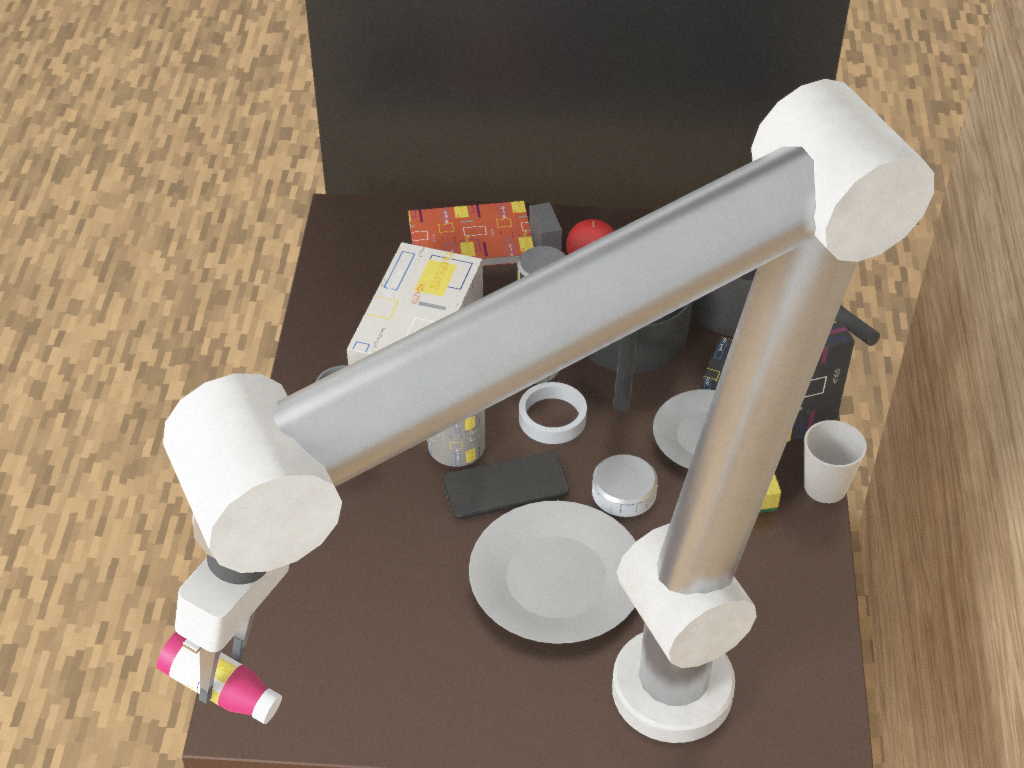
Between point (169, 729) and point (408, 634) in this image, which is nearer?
point (408, 634)

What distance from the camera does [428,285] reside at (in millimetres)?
2293

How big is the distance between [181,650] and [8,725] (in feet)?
4.682

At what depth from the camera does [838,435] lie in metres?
2.119

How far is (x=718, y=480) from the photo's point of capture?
1.612 meters

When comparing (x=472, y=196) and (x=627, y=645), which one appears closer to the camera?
(x=627, y=645)

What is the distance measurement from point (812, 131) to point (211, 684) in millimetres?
726

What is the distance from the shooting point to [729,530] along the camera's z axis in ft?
5.420

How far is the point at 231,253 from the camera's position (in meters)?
3.583

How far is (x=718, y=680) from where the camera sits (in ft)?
6.232

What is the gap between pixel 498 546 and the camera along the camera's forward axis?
2.062 m

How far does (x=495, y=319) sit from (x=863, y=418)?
208.3cm

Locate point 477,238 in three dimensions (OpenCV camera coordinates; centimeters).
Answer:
(-5.3, -22.2, 245.7)

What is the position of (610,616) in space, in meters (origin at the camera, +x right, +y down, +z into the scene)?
(0.121, 0.286, 1.986)

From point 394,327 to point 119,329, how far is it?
1361 mm

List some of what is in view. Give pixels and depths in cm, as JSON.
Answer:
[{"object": "book", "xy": [475, 231], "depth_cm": 246.8}, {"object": "box", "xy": [545, 226], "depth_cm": 241.8}]

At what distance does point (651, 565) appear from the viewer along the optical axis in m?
1.757

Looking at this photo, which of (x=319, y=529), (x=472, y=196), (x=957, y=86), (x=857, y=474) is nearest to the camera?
(x=319, y=529)
